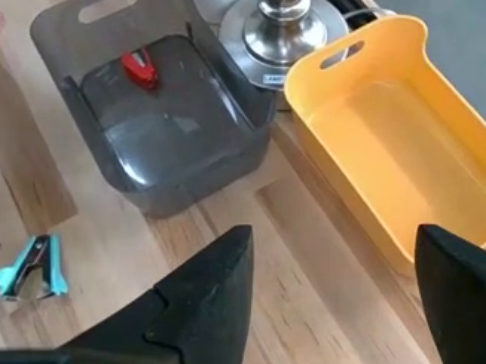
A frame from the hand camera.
Vertical end effector aim correction toward the teal staple remover (wrist cam): down
the grey bin at pixel 176,137 distance (gripper tips) (millimeters): 361
left/right shift for the teal staple remover (millimeters; count right as positive): -217
the yellow bin at pixel 413,159 lateral position vs fingertips (millimeters; count right as positive): 96
